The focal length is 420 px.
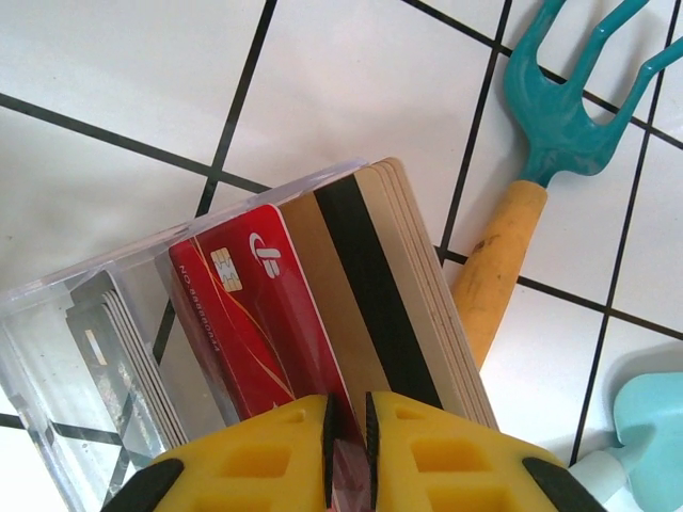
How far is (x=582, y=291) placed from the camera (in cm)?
20.8

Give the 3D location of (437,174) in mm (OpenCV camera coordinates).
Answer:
(42, -38, 184)

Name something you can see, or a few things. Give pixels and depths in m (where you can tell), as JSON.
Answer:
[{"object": "wooden handle", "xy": [499, 258], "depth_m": 0.171}, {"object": "red credit card", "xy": [251, 309]}]

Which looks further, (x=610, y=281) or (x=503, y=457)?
(x=610, y=281)

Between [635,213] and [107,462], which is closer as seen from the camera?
[107,462]

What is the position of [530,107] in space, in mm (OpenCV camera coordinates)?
(87, -70, 191)

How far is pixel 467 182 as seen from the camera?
0.619ft

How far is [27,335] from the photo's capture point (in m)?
0.138

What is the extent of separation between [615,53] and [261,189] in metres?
0.194

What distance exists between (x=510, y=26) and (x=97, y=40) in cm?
17.5

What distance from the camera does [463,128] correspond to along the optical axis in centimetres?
18.8

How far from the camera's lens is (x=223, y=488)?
0.186ft

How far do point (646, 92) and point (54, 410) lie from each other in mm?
305

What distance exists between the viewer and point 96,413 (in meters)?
0.144

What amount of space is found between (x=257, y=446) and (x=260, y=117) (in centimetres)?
12.7

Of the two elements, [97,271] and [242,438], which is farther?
[97,271]

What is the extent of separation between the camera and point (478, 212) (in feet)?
0.623

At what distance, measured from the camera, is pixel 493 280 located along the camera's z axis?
168 mm
